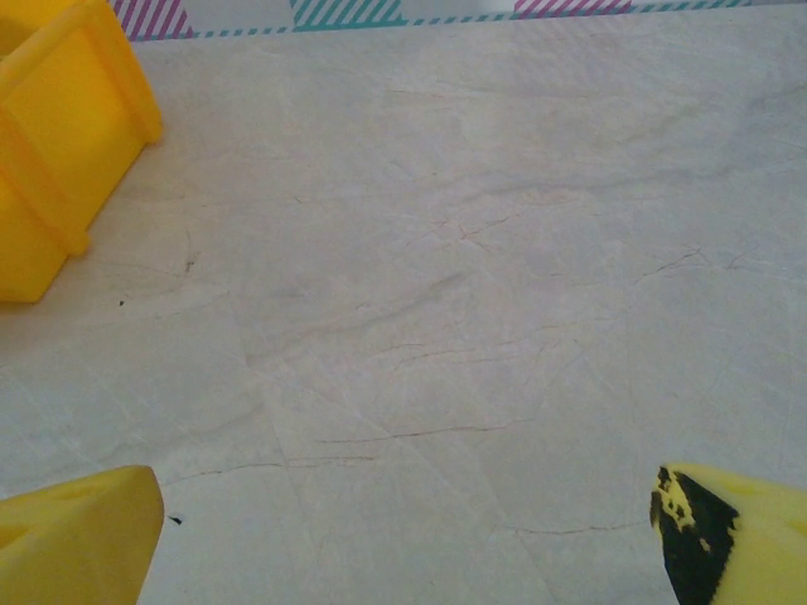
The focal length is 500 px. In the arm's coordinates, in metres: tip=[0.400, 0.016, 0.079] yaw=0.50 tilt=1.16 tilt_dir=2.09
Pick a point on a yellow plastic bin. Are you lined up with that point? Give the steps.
Yellow plastic bin: pixel (80, 112)
Where the gripper would land if it went straight down: (418, 570)
Offset right in the image ≈ -0.152 m
Offset up in the image ≈ 0.188 m
Image right, in the arm's axes = (cos(yaw), sin(yaw)) = (cos(0.50), sin(0.50)) = (0.878, 0.479)
Image up, in the arm's axes = (-sin(yaw), cos(yaw)) = (-0.479, 0.878)
Move = offset right × image right + offset up × image up = -0.152 × (0.878, 0.479) + 0.188 × (-0.479, 0.878) = (-0.224, 0.092) m
Target = tip + move = (0.400, 0.016) + (-0.224, 0.092) = (0.176, 0.108) m
Length of the move = √((-0.224)² + 0.092²) = 0.242 m
Lined up (within 0.02 m)? 0.242 ≥ 0.02, so no
